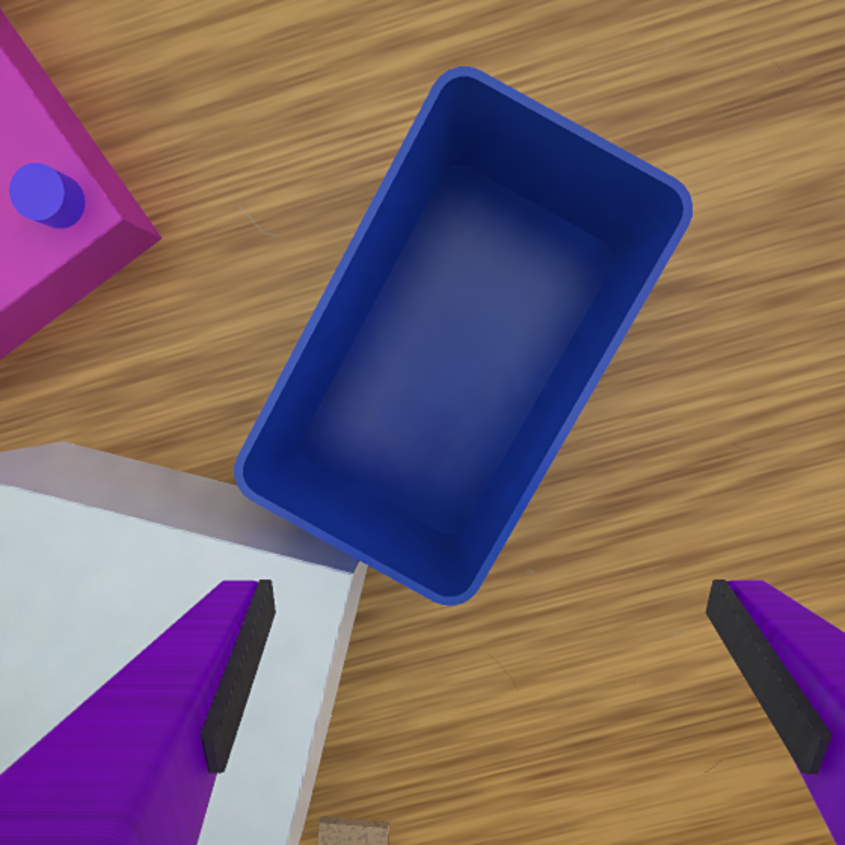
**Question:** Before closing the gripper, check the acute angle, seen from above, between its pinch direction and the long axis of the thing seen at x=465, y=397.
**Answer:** 61°

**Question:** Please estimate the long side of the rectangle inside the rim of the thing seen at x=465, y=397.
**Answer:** 12.0 cm

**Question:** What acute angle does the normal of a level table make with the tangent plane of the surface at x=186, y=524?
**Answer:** 2°

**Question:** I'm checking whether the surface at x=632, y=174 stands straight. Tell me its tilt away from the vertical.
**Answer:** 1°

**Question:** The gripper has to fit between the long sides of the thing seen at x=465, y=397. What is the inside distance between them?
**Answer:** 6.9 cm

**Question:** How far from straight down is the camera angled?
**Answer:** 5°

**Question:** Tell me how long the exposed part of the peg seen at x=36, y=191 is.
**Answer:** 1.1 cm

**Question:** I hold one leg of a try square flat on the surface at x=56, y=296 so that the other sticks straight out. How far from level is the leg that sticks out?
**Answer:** 0°

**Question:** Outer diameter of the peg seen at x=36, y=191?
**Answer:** 1.7 cm

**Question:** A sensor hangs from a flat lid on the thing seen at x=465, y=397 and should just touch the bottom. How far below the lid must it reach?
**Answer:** 6.6 cm

